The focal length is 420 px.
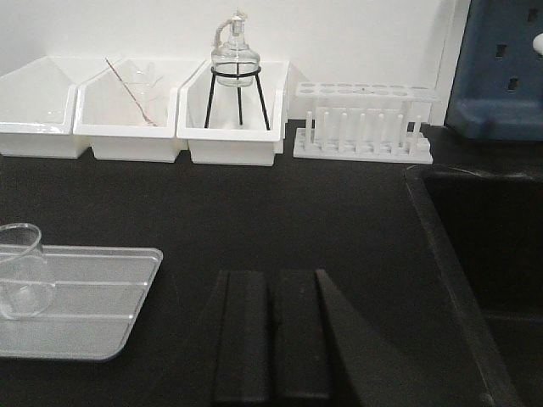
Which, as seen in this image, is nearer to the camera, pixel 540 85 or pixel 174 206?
pixel 174 206

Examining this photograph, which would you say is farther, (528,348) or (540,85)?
(540,85)

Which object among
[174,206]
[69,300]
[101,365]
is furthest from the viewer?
[174,206]

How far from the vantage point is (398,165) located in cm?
66.5

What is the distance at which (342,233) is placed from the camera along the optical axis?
0.512 m

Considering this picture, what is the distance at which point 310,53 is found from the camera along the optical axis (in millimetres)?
776

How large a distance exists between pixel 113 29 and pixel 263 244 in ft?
1.796

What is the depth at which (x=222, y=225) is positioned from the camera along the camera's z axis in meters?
0.527

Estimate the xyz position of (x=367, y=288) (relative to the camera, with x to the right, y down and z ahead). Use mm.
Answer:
(99, 102, 431)

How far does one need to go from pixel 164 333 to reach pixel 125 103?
0.489 m

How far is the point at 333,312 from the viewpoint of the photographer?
0.310ft

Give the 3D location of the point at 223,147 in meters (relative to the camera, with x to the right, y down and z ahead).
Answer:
(-0.074, -0.065, 0.649)

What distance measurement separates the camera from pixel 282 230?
0.516 metres

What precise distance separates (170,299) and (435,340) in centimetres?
25.1

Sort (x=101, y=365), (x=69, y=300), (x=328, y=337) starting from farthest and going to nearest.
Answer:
1. (x=69, y=300)
2. (x=101, y=365)
3. (x=328, y=337)

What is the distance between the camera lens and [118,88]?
2.397ft

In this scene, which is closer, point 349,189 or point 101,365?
point 101,365

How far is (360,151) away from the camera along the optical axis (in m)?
0.689

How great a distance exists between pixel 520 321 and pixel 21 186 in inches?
31.78

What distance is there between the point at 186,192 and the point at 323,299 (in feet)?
1.674

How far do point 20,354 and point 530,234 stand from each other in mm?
690

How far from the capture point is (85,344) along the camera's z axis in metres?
0.361

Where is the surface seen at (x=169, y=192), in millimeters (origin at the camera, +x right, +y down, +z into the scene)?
(-144, 4, 592)
